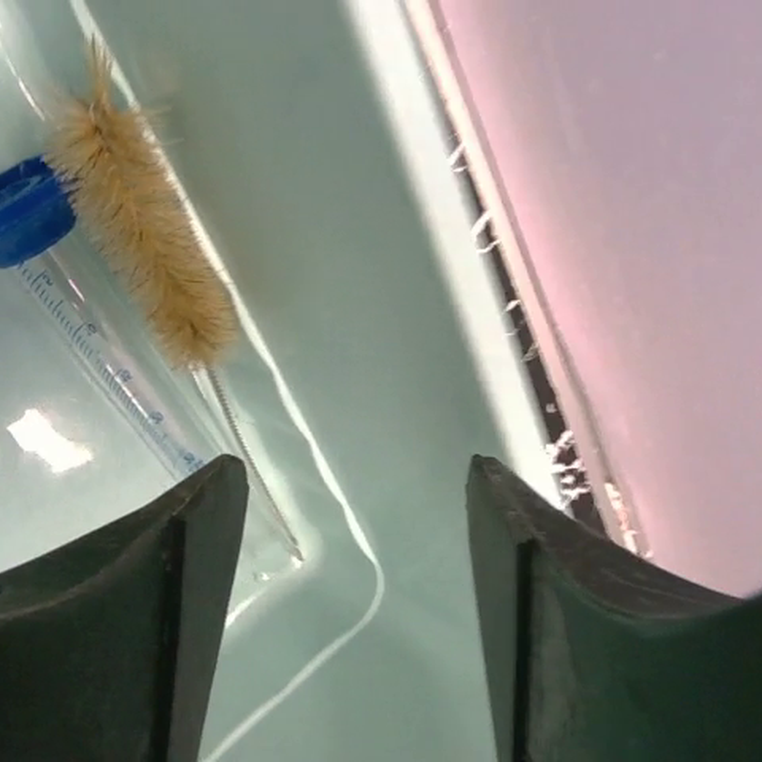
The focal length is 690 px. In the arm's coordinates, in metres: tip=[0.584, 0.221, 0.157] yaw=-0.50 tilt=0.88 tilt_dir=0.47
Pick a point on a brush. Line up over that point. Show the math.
Brush: at (183, 318)
Where the gripper would land: (170, 387)
Error right in the image: about -0.007 m
Error up in the image: about 0.027 m
Image right, in the arm's axes = (cos(yaw), sin(yaw)) = (cos(-0.50), sin(-0.50)) = (0.878, -0.479)
Image up, in the arm's axes = (-sin(yaw), cos(yaw)) = (0.479, 0.878)
Move = error right * image right + error up * image up = -0.007 * (0.878, -0.479) + 0.027 * (0.479, 0.878) = (0.007, 0.027) m
New position = tip + move = (0.584, 0.221) + (0.007, 0.027) = (0.591, 0.248) m
Distance to move = sqrt(0.007^2 + 0.027^2) = 0.028 m
Lined up to begin with (within 0.02 m)? 0.028 >= 0.02, so no
